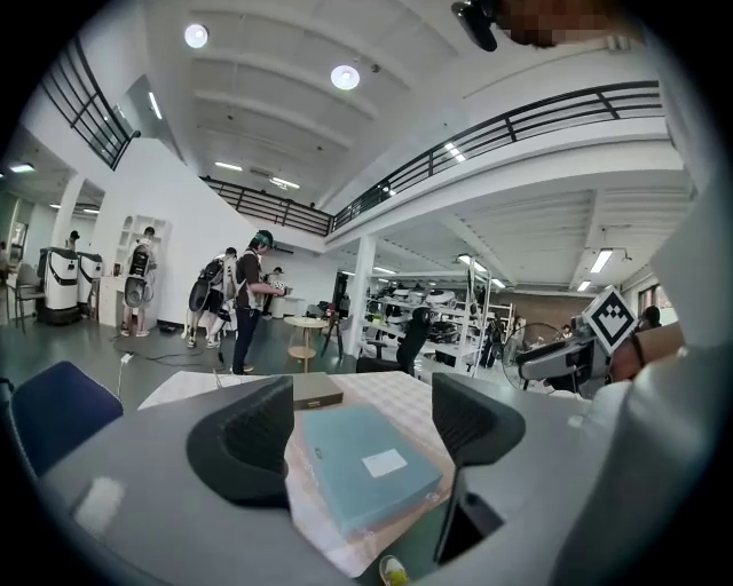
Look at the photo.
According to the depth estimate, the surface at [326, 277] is 6.4 metres from the camera.
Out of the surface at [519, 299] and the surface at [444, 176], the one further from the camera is the surface at [519, 299].
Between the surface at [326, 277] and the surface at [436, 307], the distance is 5.1 metres.
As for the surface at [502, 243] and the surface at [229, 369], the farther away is the surface at [502, 243].
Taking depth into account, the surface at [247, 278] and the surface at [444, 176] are 2.5 metres apart.
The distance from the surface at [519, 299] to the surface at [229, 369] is 7.9 metres.
